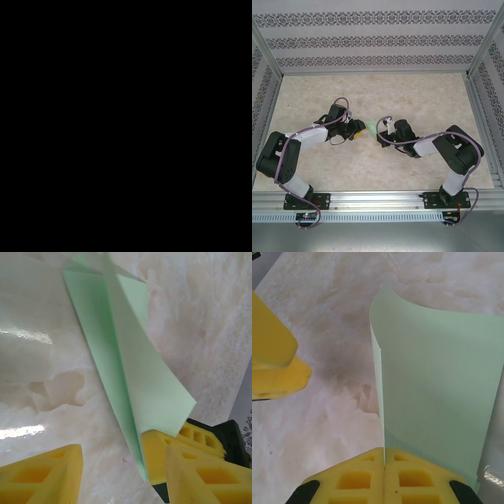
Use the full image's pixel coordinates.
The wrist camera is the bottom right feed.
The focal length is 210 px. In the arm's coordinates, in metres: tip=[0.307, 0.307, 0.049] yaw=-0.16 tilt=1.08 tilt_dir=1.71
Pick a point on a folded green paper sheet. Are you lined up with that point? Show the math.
Folded green paper sheet: at (442, 383)
Spot straight below the gripper: (417, 469)
Gap right in the picture ≈ 0.024 m
Gap up in the picture ≈ 0.050 m
Picture right, in the arm's axes = (cos(yaw), sin(yaw)) = (cos(-0.16), sin(-0.16)) = (0.987, -0.159)
Picture up, in the arm's axes = (-sin(yaw), cos(yaw)) = (0.159, 0.987)
Move = gap right × picture right + gap up × picture up = 0.024 × (0.987, -0.159) + 0.050 × (0.159, 0.987) = (0.032, 0.046) m
New position = tip + move = (0.307, 0.307) + (0.032, 0.046) = (0.339, 0.353) m
Distance to move = √(0.032² + 0.046²) = 0.056 m
Lined up (within 0.02 m)? 0.056 ≥ 0.02, so no
